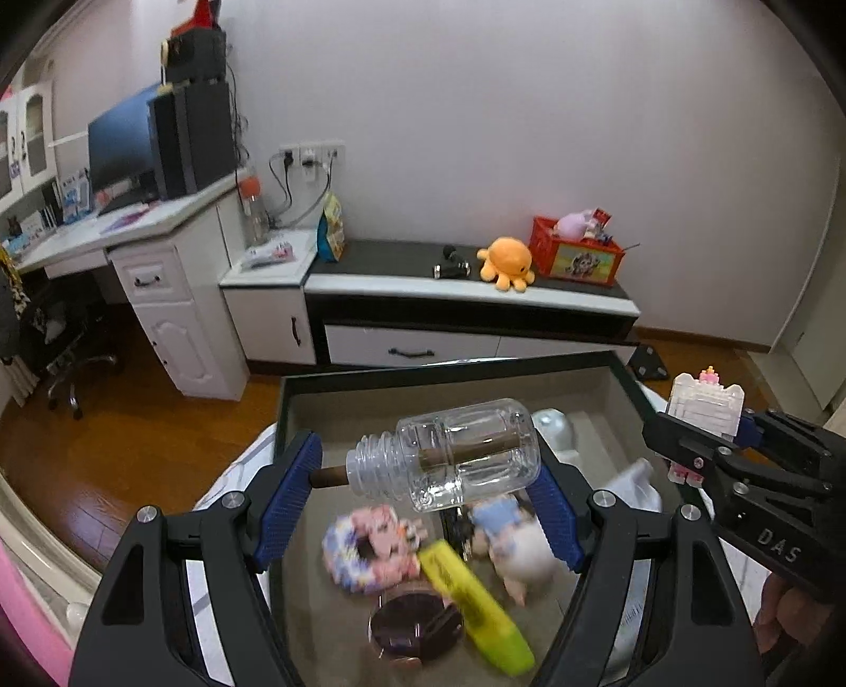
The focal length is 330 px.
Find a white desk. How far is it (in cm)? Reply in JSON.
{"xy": [159, 238], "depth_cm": 64.3}
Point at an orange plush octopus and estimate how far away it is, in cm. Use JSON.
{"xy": [505, 262], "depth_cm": 98.3}
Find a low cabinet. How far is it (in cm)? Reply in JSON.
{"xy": [466, 296], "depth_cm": 96.8}
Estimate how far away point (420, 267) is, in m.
1.079
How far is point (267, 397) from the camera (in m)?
1.143
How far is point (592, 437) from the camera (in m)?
0.255
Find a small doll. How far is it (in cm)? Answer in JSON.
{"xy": [513, 539], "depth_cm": 15.8}
